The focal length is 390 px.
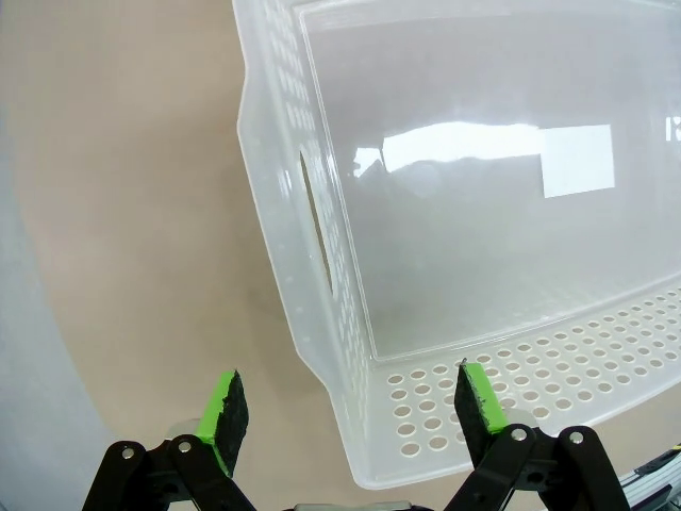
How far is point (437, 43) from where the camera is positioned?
0.504 ft

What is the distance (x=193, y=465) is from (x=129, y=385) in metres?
0.167

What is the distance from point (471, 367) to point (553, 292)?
3.93 inches

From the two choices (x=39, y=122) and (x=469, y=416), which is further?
(x=39, y=122)

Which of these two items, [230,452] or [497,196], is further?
[497,196]

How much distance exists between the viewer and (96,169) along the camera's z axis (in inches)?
6.71

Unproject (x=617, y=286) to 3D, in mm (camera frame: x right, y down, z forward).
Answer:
(168, 16, 192)

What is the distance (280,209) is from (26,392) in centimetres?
28.7

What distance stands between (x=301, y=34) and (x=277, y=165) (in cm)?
9.0

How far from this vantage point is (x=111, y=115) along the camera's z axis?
0.532 ft

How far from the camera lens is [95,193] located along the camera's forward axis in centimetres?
17.4

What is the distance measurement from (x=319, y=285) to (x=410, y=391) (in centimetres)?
9.6

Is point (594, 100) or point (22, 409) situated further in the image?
point (22, 409)

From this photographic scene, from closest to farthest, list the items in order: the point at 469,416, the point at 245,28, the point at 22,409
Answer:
1. the point at 245,28
2. the point at 469,416
3. the point at 22,409

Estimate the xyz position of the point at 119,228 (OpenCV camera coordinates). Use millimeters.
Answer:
(-116, -17, 181)

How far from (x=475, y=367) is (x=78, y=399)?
0.260 meters

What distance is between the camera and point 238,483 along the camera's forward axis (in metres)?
0.238

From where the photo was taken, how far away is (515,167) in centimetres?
17.2

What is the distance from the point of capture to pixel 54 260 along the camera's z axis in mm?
186

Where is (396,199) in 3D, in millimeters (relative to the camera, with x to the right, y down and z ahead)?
(26, -29, 177)

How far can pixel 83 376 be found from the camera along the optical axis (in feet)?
0.695

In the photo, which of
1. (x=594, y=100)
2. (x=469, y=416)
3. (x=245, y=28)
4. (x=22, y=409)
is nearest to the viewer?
(x=245, y=28)

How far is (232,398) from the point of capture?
117 mm
